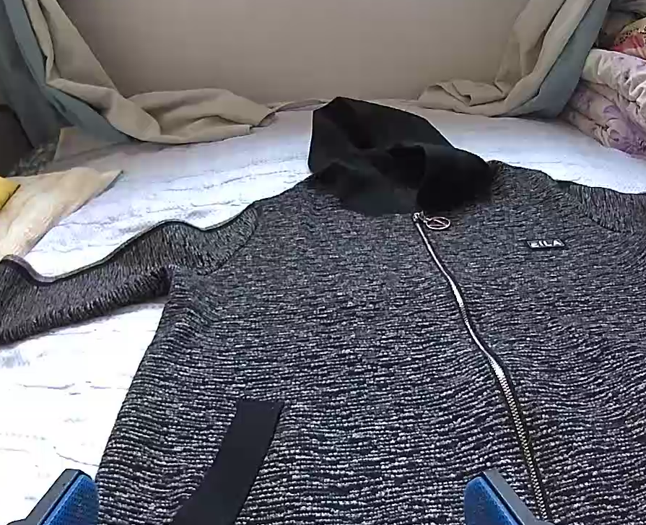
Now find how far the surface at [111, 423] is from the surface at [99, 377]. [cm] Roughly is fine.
6 centimeters
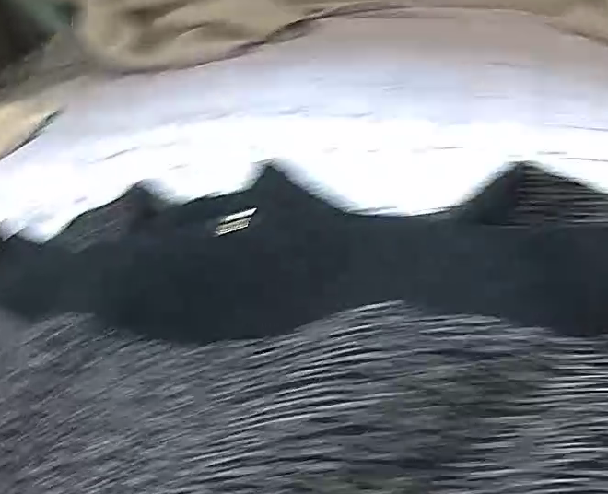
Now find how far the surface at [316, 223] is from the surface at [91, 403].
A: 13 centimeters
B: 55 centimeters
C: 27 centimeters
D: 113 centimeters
A
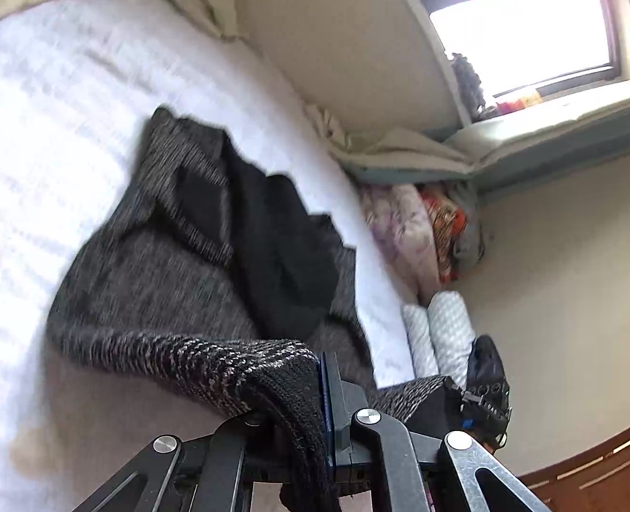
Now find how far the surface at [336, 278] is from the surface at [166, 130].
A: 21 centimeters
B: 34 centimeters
B
